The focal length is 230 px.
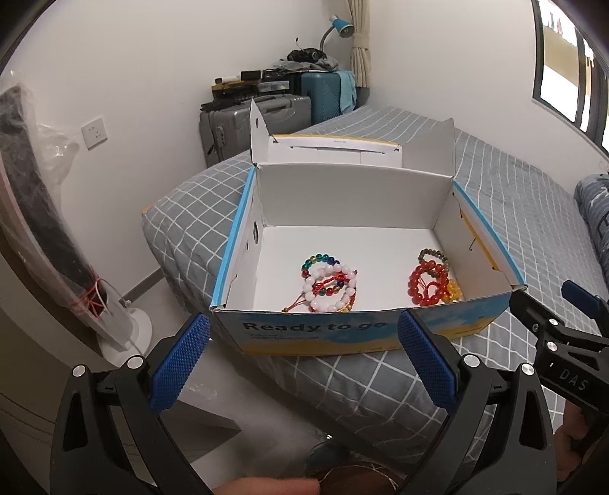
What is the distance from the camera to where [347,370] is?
250 mm

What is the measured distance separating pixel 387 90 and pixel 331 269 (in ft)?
4.27

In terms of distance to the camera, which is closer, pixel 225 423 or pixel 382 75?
pixel 225 423

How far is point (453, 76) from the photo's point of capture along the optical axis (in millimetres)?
774

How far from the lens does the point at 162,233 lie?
426 millimetres

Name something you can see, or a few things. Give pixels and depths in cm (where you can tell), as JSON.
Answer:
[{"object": "wrapped fan", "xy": [57, 236]}, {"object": "red bead bracelet", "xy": [428, 284]}, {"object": "open cardboard box", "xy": [343, 335], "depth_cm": 20.5}]

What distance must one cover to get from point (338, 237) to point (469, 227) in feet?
0.71

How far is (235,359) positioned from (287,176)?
695mm

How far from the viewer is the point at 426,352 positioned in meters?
0.08

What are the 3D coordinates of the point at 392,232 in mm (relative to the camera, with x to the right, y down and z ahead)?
(161, -32, 399)

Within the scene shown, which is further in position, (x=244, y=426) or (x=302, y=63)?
(x=302, y=63)

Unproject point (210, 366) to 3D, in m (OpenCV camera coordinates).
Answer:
(-0.337, 0.422, 0.732)

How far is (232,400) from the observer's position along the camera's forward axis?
649mm

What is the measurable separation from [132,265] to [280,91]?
3.305 feet

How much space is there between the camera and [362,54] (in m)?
0.90

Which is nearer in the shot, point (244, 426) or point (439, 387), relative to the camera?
point (439, 387)

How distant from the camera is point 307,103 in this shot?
0.89 m

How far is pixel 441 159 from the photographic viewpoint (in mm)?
362
